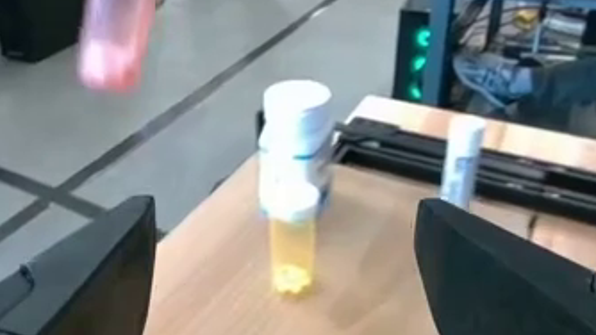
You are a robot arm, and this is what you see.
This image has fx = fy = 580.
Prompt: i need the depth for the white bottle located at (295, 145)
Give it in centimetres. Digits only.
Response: 34.6

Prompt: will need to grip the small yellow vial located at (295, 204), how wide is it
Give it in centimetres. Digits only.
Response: 2.4

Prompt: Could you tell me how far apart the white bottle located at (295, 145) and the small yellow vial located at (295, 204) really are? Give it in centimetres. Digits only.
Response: 5.9

